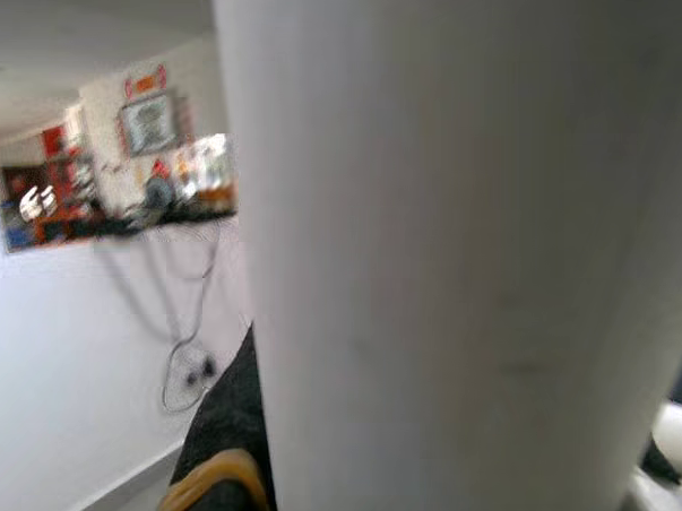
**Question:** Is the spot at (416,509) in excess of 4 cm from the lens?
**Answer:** Yes

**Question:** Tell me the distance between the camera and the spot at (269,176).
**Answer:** It's 5.3 cm away.

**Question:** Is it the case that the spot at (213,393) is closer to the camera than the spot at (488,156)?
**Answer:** No

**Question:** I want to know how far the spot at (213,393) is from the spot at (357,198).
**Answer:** ~4.9 cm

